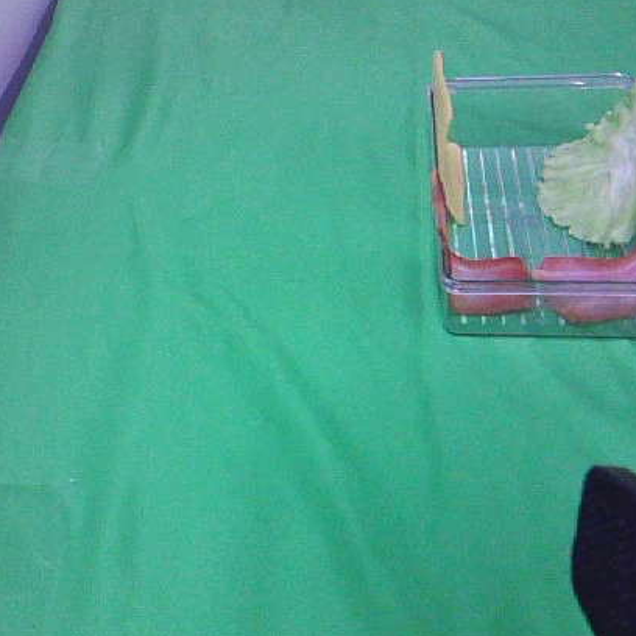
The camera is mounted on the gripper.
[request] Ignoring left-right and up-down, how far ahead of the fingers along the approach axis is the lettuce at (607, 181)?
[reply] 376 mm
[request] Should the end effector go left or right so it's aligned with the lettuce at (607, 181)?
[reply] Right
